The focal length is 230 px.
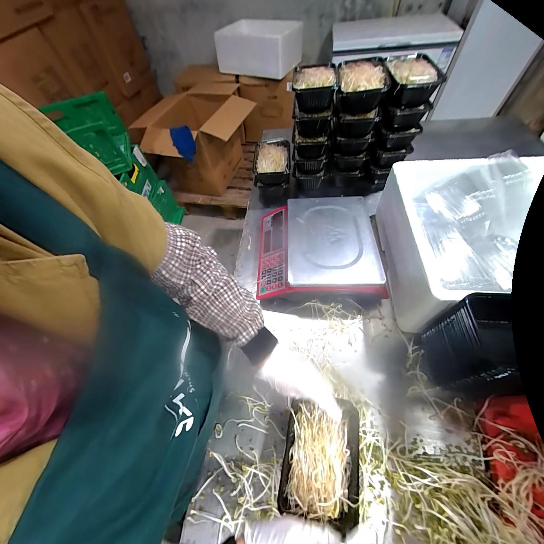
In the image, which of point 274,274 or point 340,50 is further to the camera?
point 340,50

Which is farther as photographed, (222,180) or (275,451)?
(222,180)

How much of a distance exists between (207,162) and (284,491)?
5.850ft

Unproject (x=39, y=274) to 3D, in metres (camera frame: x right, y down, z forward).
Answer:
(-0.139, 0.002, 0.137)

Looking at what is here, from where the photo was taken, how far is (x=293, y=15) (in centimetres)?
171.9

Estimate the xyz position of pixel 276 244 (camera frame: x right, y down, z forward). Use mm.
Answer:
(11, -79, 654)

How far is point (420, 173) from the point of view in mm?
624

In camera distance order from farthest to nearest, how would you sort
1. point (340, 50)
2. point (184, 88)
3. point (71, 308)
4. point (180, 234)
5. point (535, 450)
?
point (184, 88) > point (340, 50) > point (535, 450) > point (180, 234) > point (71, 308)

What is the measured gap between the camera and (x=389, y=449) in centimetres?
43.8

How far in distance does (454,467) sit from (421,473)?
0.062m

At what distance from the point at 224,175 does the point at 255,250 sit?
1.377 meters

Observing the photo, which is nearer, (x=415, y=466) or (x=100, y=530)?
(x=100, y=530)

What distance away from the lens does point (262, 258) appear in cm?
65.5

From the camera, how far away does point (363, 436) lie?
17.58 inches

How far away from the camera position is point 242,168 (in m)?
2.055

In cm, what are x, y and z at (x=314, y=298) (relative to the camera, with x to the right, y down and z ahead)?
(11.1, 7.0, 60.8)

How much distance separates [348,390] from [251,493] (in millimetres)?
262

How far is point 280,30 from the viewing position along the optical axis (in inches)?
67.27

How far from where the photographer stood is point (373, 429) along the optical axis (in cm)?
45.3

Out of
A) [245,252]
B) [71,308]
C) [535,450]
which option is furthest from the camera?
[245,252]

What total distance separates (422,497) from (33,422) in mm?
574

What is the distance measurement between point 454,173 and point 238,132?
6.149 ft

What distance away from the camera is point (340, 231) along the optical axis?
596 millimetres
